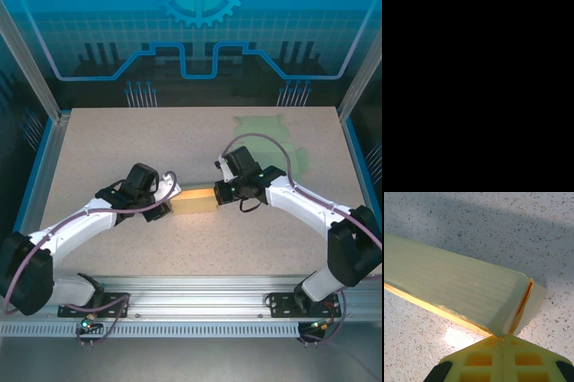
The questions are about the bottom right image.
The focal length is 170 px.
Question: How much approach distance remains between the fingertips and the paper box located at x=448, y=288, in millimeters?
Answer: The paper box located at x=448, y=288 is 21 millimeters ahead.

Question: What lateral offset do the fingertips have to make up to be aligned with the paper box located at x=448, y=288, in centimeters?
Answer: For the paper box located at x=448, y=288: 3.3 centimeters left.

